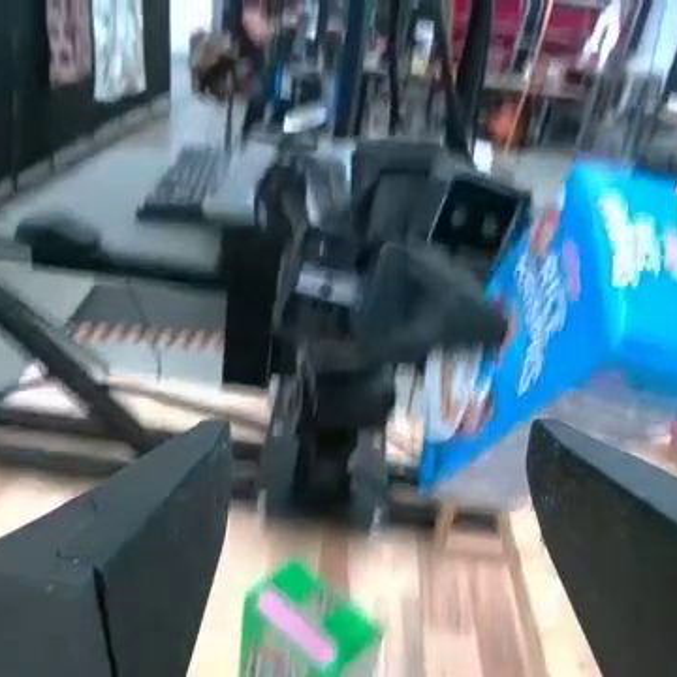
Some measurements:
For the fingertips to be even with the pink label @ x=292, y=623, the arm must advance 16.9 centimeters.
According to the wrist camera, the pink label @ x=292, y=623 sits relative to the claw's center line at 21.3 centimeters down.
Compared with the fingertips, the pink label @ x=292, y=623 sits off to the side by 3.1 centimeters left.
